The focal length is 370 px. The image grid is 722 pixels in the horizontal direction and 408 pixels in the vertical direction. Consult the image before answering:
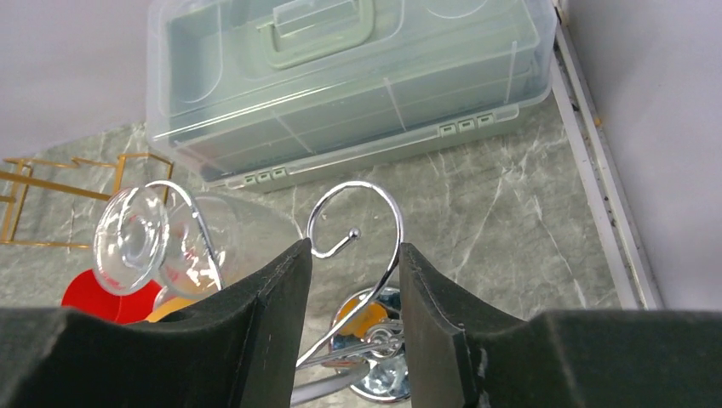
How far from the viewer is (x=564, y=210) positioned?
0.45 meters

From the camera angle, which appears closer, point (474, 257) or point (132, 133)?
point (474, 257)

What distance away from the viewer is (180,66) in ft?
1.26

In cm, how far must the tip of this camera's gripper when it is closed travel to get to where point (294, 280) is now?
4.1

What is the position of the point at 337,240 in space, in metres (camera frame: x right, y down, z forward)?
(-0.042, 0.053, 0.522)

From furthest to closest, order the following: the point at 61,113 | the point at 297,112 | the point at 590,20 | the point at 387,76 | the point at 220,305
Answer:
1. the point at 61,113
2. the point at 590,20
3. the point at 297,112
4. the point at 387,76
5. the point at 220,305

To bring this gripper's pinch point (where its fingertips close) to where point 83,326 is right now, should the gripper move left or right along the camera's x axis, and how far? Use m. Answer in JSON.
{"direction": "left", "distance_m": 0.021}

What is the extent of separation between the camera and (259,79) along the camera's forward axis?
0.35 metres

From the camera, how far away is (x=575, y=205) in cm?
45.2

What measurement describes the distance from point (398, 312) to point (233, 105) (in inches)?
12.16

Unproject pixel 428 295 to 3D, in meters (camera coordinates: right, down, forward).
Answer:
(0.015, 0.022, 0.089)

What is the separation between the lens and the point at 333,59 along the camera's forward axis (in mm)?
336

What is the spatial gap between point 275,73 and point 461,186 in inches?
10.87

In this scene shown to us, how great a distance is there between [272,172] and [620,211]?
1.409 ft

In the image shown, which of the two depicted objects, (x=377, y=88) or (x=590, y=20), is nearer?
(x=377, y=88)

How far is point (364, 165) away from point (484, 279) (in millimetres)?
216

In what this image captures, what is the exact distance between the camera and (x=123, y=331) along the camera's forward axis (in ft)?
0.13

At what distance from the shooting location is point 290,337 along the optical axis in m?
0.11

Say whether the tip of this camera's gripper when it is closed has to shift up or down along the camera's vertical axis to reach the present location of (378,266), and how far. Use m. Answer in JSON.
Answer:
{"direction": "down", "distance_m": 0.068}

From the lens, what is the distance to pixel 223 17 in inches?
15.13

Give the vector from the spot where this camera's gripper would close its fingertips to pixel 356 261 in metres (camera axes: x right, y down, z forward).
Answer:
(-0.010, 0.062, 0.359)

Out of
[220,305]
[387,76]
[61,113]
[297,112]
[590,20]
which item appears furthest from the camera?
[61,113]

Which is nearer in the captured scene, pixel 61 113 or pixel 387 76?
pixel 387 76

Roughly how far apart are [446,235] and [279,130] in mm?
249

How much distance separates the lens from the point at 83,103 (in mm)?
617

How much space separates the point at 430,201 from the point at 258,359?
1.436 ft

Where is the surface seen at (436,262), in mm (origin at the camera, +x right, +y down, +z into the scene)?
(89, 78, 480)
